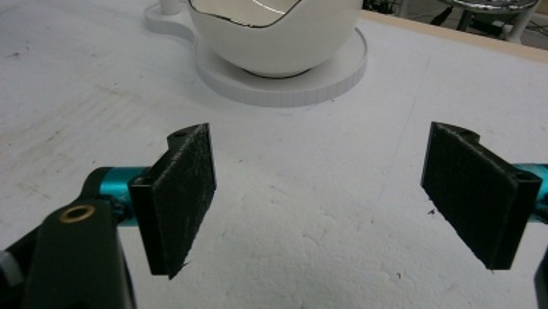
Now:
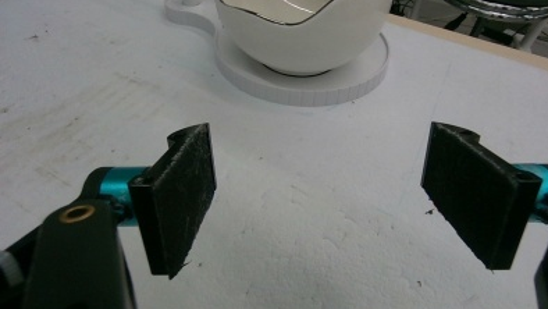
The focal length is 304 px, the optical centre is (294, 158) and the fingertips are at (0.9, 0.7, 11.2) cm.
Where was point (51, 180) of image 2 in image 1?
[31, 194]
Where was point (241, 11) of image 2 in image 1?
[212, 17]
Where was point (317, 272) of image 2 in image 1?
[297, 270]
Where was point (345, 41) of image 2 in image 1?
[318, 40]
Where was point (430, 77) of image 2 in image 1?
[409, 71]
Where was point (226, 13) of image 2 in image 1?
[199, 20]
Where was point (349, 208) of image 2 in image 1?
[329, 205]
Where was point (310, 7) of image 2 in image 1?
[283, 9]
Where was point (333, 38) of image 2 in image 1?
[305, 38]
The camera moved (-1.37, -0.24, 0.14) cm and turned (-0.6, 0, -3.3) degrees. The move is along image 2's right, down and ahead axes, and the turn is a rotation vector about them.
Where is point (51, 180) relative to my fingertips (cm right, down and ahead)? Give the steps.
In image 1: (31, 194)
Lens distortion: small
Corrected for the turn = (31, 194) rotated by (0.6, 0, 3.3) degrees = (30, 176)
Disparity in x = 30 - 51 = -21 px
Pixels from centre = 30 - 294 = -264 px
Depth = (focal length * move right - pixels from centre * move ahead) / disparity = (304 * (-1.37) - (-264) * 0.14) / (-21) = (-416.48 - (-36.96)) / (-21) = -379.52 / (-21) = 18.1 cm
Right of the camera ≈ -14.7 cm
Down from the camera ≈ 1.3 cm
Offset = (right, down, depth) - fingertips = (-14.7, 1.3, 18.1) - (0.9, 0.7, 11.2) = (-15.6, 0.6, 6.9) cm
Between the fingers? no
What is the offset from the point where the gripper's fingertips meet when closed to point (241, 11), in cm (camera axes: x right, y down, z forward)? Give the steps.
In image 1: (212, 17)
Lens distortion: small
Corrected for the turn = (212, 17) rotated by (0.6, 0, 3.3) degrees = (220, 9)
Disparity in x = 220 - 241 = -21 px
Pixels from centre = 220 - 294 = -74 px
Depth = (focal length * move right - pixels from centre * move ahead) / disparity = (304 * (-1.37) - (-74) * 0.14) / (-21) = (-416.48 - (-10.36)) / (-21) = -406.12 / (-21) = 19.3 cm
Right of the camera = (x - centre x) * depth / focal length = (241 - 294) * 19.3 / 304 = -3.4 cm
Down from the camera = (y - centre y) * depth / focal length = (11 - 158) * 19.3 / 304 = -9.3 cm
Offset = (right, down, depth) - fingertips = (-3.4, -9.3, 19.3) - (0.9, 0.7, 11.2) = (-4.3, -10.0, 8.1) cm
Between the fingers? no
